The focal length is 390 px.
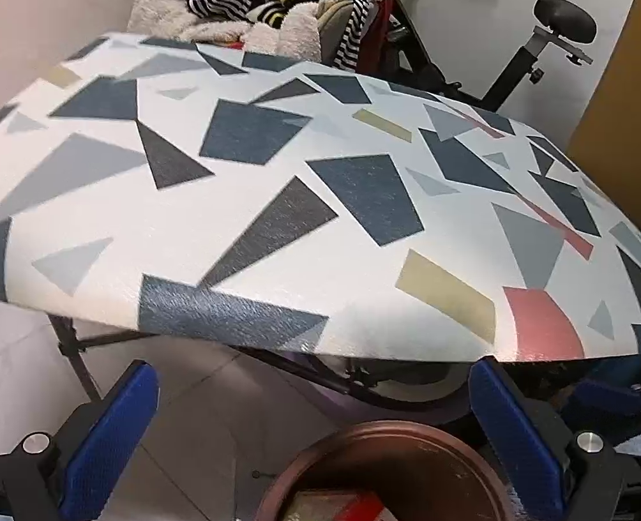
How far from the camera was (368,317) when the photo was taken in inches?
10.09

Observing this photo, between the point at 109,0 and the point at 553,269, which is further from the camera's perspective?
the point at 109,0

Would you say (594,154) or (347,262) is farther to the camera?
(594,154)

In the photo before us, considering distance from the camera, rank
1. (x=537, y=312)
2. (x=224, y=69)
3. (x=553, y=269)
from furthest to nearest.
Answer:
(x=224, y=69), (x=553, y=269), (x=537, y=312)

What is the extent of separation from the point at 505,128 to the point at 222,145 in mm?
568

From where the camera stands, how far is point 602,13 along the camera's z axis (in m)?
0.884

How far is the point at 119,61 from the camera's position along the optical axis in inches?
18.83

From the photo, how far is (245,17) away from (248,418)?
3.011ft

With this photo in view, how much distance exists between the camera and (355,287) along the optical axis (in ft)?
0.891

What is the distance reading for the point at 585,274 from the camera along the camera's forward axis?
36.4cm

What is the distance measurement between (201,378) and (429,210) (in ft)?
1.795

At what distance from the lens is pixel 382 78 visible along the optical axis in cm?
125.7

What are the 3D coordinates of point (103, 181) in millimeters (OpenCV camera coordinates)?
(-179, -64, 286)

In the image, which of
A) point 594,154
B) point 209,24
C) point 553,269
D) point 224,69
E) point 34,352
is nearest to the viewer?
point 553,269

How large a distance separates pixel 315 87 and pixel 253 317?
43.5 centimetres

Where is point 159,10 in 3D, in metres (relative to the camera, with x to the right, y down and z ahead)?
(-0.413, -0.643, 0.802)

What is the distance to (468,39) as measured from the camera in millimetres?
1258

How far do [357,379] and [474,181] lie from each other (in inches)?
11.40

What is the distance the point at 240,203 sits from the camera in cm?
30.7

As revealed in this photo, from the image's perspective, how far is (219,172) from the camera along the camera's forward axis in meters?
0.333

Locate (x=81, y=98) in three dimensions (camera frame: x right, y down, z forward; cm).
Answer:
(-28.5, -19.2, 37.7)

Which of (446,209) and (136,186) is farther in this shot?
(446,209)

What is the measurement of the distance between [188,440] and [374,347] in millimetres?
518
